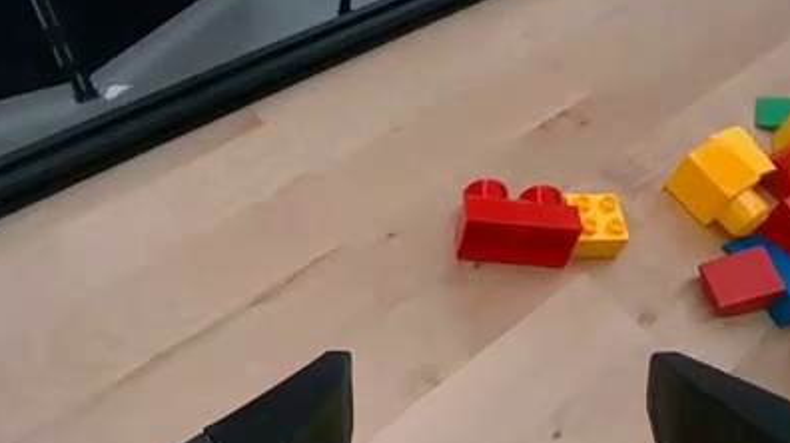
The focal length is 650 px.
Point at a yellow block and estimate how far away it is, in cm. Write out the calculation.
Pixel: (601, 226)
Edges: (598, 194), (598, 258)
Apparent size = 258 − 194 = 64 px
True size ≈ 3.7 cm
Distance = focal length × true size / apparent size = 650 × 3.7 / 64 = 37.6 cm
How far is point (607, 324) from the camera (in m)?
0.357
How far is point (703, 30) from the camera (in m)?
0.507
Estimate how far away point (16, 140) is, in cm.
135.0
